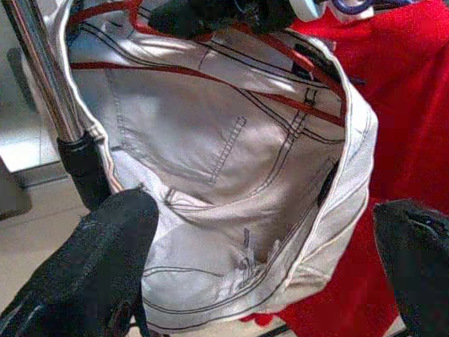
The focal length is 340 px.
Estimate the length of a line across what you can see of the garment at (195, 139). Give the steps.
Real size ≈ 22.4 cm
Edge pixels: (106, 170), (353, 86)
Size in pixels = √((353 - 106)² + (170 - 86)²) = 261 px
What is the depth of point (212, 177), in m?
0.415
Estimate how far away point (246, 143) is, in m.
0.381
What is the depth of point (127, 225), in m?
0.080
